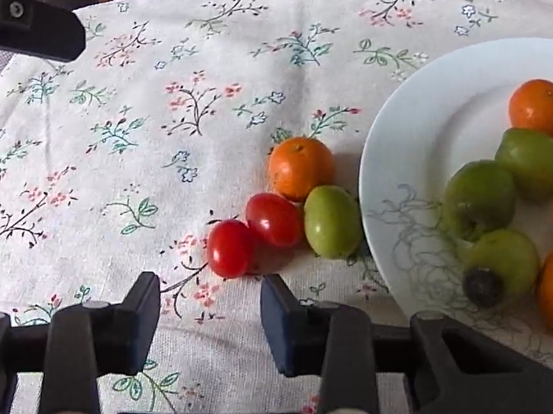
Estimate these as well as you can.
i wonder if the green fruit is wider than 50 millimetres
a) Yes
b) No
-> b) No
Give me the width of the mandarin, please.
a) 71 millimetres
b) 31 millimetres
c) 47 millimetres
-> b) 31 millimetres
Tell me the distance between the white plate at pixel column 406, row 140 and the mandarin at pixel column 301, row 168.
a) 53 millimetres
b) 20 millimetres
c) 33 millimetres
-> a) 53 millimetres
